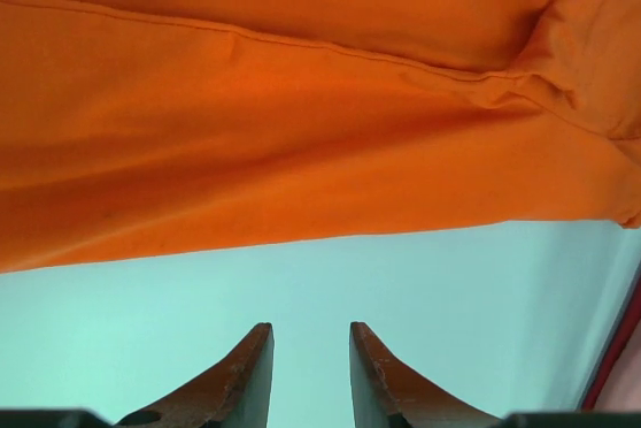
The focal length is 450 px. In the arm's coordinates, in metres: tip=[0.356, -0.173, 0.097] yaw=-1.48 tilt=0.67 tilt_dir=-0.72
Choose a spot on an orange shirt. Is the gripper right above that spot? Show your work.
Orange shirt: pixel (117, 129)
Going straight down, the gripper lands at: (227, 250)
Gap right in the picture ≈ -0.039 m
Gap up in the picture ≈ 0.057 m
Picture right, in the arm's axes = (cos(yaw), sin(yaw)) = (cos(-1.48), sin(-1.48)) = (0.091, -0.996)
Picture up, in the arm's axes = (-sin(yaw), cos(yaw)) = (0.996, 0.091)
Move = gap right × picture right + gap up × picture up = -0.039 × (0.091, -0.996) + 0.057 × (0.996, 0.091) = (0.053, 0.044) m
New position = tip + move = (0.356, -0.173) + (0.053, 0.044) = (0.409, -0.129) m
Length of the move = √(0.053² + 0.044²) = 0.069 m
Lined up (within 0.02 m)? 0.069 ≥ 0.02, so no
